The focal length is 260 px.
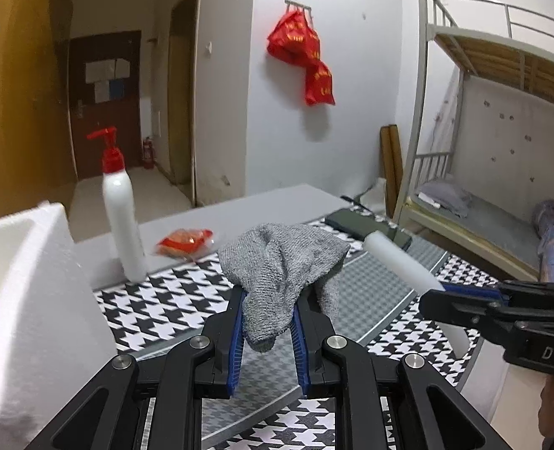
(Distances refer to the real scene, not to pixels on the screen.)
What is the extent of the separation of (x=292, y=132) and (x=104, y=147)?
2.891 m

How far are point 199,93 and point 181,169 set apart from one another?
1163mm

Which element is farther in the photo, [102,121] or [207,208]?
[102,121]

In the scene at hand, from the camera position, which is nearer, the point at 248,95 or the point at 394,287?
the point at 394,287

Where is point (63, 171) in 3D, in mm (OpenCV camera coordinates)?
(-2231, -574, 1985)

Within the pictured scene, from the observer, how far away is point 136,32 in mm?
2405

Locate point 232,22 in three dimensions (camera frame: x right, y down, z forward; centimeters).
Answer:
(-24.5, -118.9, 115.7)

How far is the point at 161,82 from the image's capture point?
8.027ft

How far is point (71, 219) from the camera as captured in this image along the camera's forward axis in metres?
1.895

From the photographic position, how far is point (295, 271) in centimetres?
11.0

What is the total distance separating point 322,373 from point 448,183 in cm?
192.6

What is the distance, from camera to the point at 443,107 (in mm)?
1733

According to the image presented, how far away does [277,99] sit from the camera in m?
1.340

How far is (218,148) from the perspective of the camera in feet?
5.410

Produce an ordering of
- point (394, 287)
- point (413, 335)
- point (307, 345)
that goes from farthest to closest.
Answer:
point (394, 287) > point (413, 335) > point (307, 345)

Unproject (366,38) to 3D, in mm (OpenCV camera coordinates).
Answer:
(706, -1428, 1524)

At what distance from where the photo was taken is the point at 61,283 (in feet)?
0.384

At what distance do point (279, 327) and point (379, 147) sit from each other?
2.384 m

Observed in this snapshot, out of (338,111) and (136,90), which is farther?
(136,90)

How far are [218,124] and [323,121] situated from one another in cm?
69.9

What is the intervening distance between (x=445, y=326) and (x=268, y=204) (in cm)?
45.2

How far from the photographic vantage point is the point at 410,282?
14.6cm

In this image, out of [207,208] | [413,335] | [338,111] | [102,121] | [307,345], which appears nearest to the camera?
[307,345]
